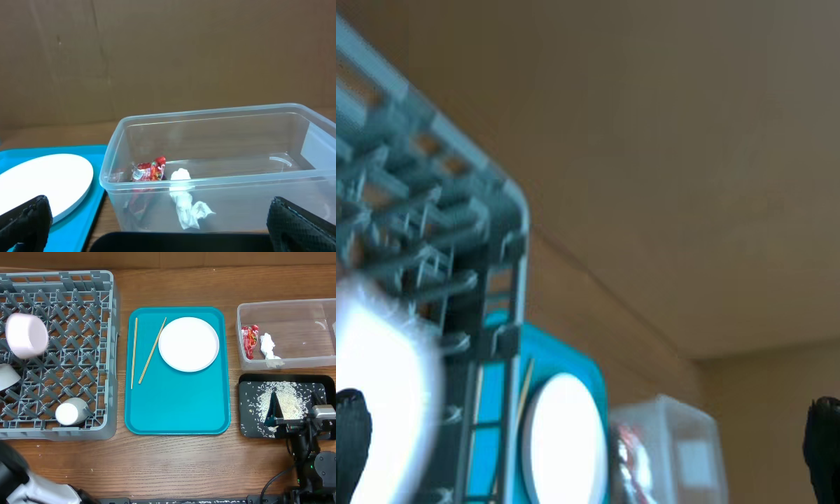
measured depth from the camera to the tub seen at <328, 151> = 13.1 in
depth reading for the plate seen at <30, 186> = 15.6 in
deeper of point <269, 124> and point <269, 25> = point <269, 25>
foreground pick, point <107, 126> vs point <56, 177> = point <56, 177>
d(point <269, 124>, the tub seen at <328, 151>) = 4.1 in
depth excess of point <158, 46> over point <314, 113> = 7.4 in
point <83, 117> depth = 25.3 in
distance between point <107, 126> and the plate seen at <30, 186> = 10.0 in
